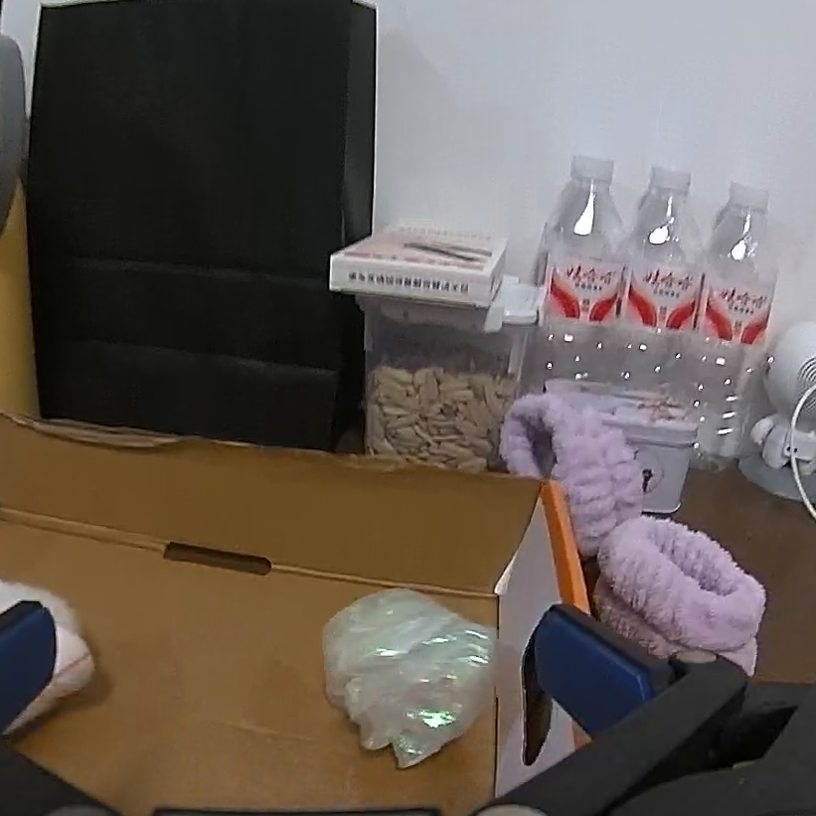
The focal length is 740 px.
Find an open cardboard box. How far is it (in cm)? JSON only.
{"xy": [257, 502], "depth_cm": 37.8}
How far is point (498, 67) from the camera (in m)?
0.508
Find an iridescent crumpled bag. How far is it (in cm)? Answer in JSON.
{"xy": [411, 666], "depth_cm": 25.6}
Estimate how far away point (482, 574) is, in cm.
36.4
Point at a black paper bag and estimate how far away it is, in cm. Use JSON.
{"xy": [198, 204], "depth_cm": 49.8}
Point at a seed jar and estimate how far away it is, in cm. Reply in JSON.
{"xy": [436, 373], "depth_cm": 47.8}
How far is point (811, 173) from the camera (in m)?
0.463
